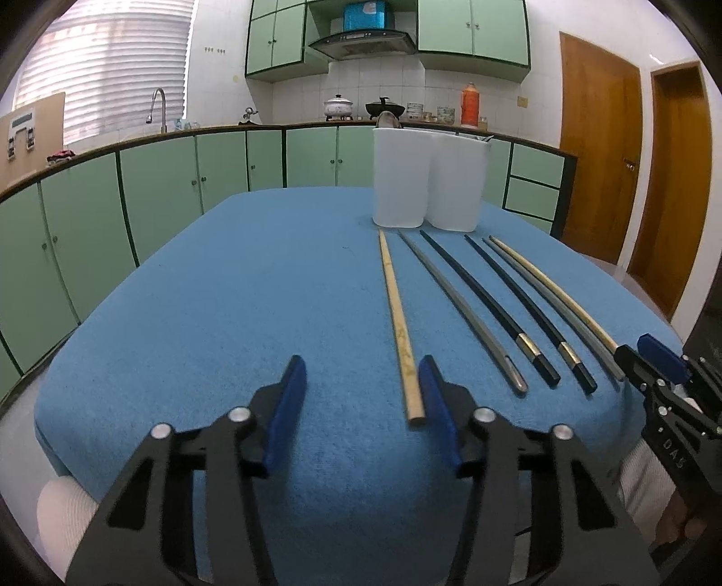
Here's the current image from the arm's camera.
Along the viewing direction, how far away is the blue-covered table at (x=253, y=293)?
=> Around 189 mm
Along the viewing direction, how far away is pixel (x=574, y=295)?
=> Around 206 mm
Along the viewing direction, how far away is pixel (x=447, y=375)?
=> Around 129 mm
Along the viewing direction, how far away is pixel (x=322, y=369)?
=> Around 132 mm
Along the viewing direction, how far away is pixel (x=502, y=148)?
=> Around 1404 mm
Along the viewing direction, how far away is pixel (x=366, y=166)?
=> Around 1794 mm
